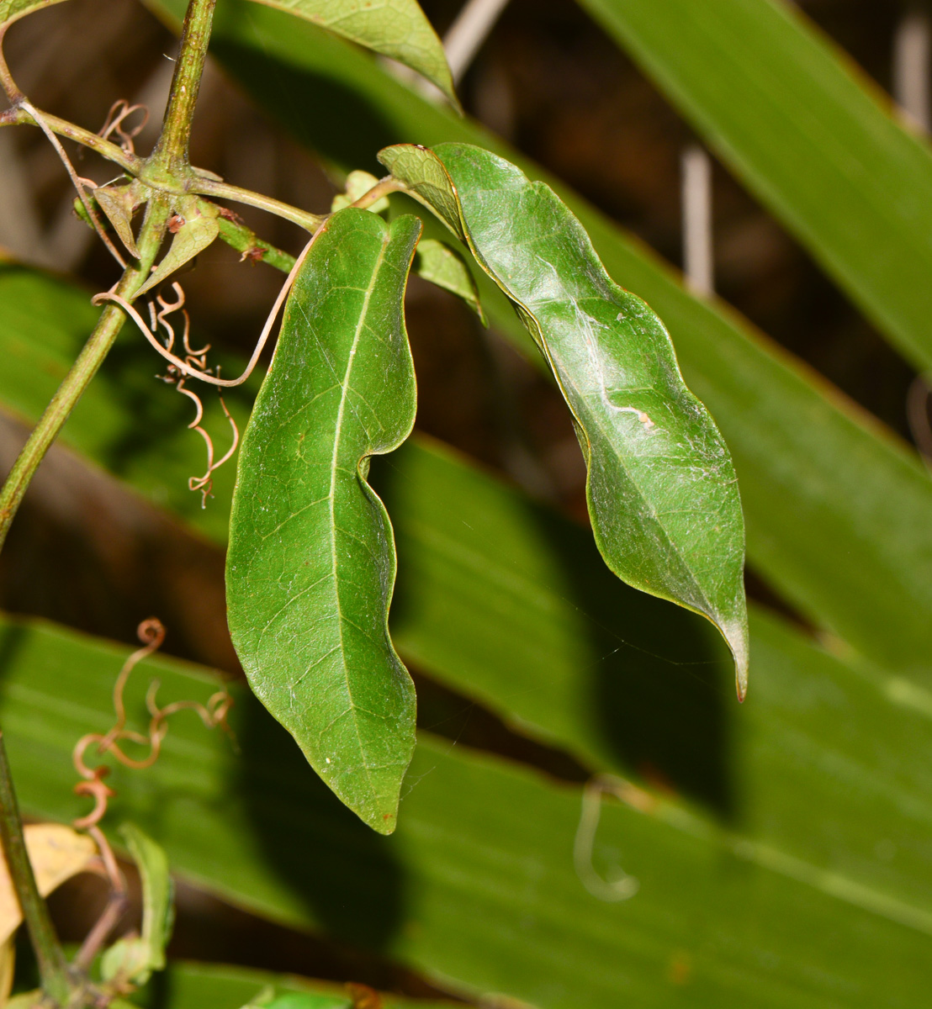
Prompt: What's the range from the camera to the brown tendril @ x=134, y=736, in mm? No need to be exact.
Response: About 170 mm.

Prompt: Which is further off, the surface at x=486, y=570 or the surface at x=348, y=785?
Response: The surface at x=486, y=570 is deeper.

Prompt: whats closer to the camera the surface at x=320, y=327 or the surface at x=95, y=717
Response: The surface at x=320, y=327 is closest.

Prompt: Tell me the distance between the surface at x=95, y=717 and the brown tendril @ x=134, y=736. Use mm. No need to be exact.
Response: Around 29 mm.

